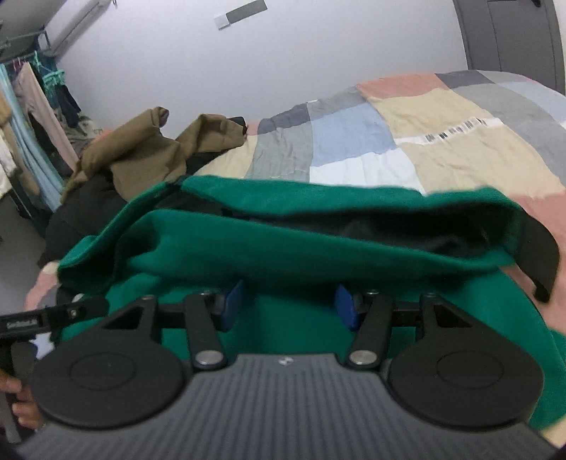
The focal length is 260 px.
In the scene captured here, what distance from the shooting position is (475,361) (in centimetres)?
4.5

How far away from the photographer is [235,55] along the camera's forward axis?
1487 mm

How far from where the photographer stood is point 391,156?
0.398 m

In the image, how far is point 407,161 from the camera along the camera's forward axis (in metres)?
0.370

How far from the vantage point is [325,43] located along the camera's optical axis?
1.402m

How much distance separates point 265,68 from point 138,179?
135.0 cm

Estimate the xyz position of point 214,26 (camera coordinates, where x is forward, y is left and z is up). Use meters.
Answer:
(1.355, 0.468, 1.277)

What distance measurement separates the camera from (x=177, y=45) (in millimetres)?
1430

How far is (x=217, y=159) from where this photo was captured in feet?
2.345

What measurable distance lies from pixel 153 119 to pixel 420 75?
29.81 inches

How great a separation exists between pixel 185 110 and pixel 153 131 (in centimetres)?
133.8

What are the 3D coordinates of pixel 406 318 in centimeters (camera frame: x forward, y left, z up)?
(8.4, -4.3, -3.6)

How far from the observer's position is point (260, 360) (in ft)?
0.186

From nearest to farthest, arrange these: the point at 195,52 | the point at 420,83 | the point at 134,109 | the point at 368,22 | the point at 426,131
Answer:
the point at 426,131, the point at 420,83, the point at 368,22, the point at 195,52, the point at 134,109

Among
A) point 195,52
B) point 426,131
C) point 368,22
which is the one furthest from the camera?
point 195,52

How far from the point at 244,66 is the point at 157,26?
0.742 metres

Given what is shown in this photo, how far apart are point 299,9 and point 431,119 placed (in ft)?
4.622

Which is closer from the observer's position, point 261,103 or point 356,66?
point 356,66

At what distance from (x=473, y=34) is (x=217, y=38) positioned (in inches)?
66.91

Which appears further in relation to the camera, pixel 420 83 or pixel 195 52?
pixel 195 52

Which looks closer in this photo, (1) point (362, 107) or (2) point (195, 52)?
(1) point (362, 107)

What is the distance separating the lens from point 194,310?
82mm

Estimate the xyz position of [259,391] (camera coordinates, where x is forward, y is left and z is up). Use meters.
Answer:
(0.046, 0.005, -0.035)
